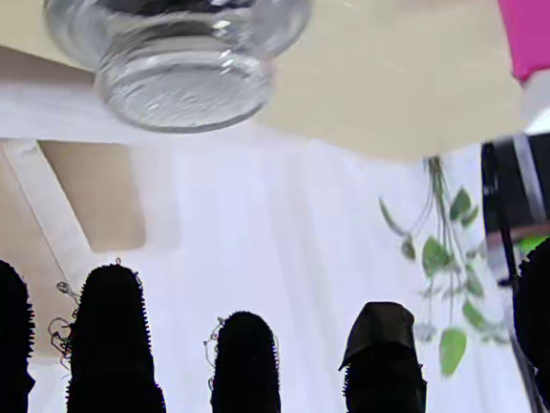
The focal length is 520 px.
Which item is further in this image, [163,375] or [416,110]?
[416,110]

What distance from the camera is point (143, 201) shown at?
0.563m

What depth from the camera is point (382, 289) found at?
2.772 ft

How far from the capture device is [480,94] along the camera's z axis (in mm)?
712

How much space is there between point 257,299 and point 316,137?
28.7cm

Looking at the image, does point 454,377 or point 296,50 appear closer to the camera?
point 296,50

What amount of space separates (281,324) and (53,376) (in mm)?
291

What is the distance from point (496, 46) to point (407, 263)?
448mm

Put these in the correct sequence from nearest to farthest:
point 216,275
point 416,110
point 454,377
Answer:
point 216,275 → point 416,110 → point 454,377

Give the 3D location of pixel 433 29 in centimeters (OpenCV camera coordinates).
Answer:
(15.3, -17.2, 52.6)

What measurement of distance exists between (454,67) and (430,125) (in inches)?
7.80

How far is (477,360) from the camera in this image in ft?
3.367

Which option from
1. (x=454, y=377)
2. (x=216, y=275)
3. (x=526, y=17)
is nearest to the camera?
(x=526, y=17)

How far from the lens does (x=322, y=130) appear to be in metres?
0.775

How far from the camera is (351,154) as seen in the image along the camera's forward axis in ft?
2.957

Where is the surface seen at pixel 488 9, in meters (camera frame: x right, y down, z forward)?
(0.197, -0.183, 0.504)

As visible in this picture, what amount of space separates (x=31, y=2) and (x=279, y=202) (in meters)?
0.412

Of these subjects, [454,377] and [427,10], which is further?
[454,377]

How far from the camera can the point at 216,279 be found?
599 millimetres

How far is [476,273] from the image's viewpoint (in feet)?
3.657

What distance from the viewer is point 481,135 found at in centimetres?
90.4

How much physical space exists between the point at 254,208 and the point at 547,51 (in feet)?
1.239

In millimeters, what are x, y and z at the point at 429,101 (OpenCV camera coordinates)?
(205, -139, 718)
